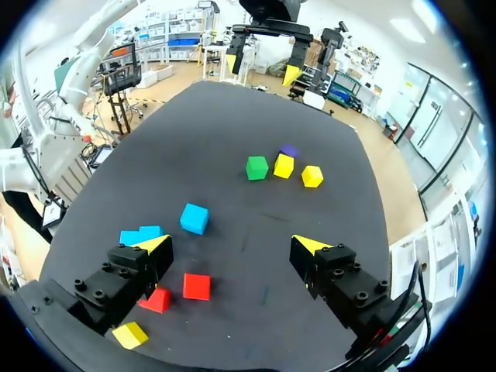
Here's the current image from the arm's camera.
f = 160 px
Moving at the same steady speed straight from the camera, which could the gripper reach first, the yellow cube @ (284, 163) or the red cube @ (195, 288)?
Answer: The red cube.
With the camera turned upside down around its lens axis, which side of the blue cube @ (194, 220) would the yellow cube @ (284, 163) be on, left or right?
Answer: Left.
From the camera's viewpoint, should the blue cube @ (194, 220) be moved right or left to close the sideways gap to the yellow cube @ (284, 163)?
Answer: Right.
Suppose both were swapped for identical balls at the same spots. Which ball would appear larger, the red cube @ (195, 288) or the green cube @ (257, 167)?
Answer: The red cube.
